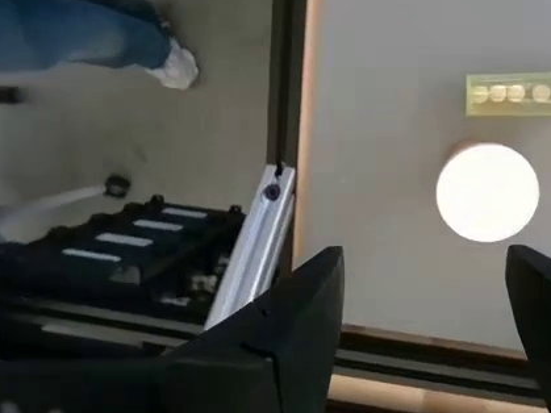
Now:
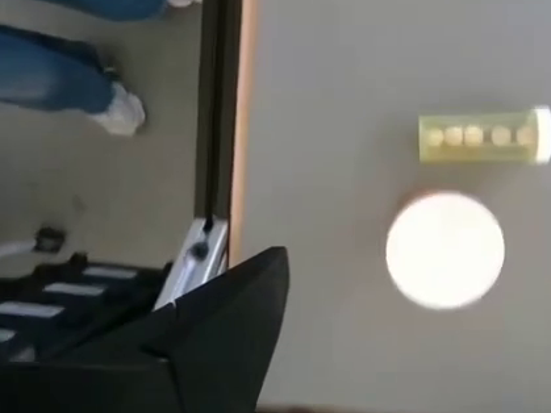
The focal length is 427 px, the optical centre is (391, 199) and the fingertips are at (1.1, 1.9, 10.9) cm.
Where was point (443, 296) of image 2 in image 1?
[484, 234]
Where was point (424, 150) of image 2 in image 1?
[470, 106]
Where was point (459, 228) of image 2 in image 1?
[500, 176]
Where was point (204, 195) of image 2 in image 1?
[275, 144]
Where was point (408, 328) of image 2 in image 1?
[450, 263]
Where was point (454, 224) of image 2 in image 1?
[496, 172]
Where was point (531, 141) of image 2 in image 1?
out of view
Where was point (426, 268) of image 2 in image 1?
[472, 208]
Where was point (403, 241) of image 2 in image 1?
[450, 185]
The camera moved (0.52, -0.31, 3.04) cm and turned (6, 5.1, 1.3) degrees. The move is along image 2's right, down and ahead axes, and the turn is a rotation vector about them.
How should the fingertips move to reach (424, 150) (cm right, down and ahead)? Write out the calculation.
Match in image 1: (470, 106)
Lens distortion: small
With the camera's turn undone = (470, 106) rotated by (-6, -5.1, -1.3) degrees = (429, 152)
Shift in x = 429 - 424 = 5 px, too small to triangulate
Estimated depth: about 20.5 cm
Right of the camera = (x - centre x) * depth / focal length = (424 - 391) * 20.5 / 427 = 1.6 cm
Down from the camera = (y - centre y) * depth / focal length = (150 - 199) * 20.5 / 427 = -2.4 cm
Offset = (right, down, depth) - fingertips = (1.6, -2.4, 20.5) - (1.1, 1.9, 10.9) = (0.5, -4.3, 9.6) cm
Between the fingers? no
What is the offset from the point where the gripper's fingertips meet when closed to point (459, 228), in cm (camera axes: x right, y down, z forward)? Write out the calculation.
Match in image 1: (500, 176)
Lens distortion: small
With the camera's turn undone = (500, 176) rotated by (-6, -5.1, -1.3) degrees = (460, 219)
Shift in y = 219 - 228 = -9 px, too small to triangulate
Estimated depth: about 16.1 cm
Right of the camera = (x - centre x) * depth / focal length = (459 - 391) * 16.1 / 427 = 2.6 cm
Down from the camera = (y - centre y) * depth / focal length = (228 - 199) * 16.1 / 427 = 1.1 cm
Offset = (right, down, depth) - fingertips = (2.6, 1.1, 16.1) - (1.1, 1.9, 10.9) = (1.5, -0.8, 5.2) cm
Between the fingers? no
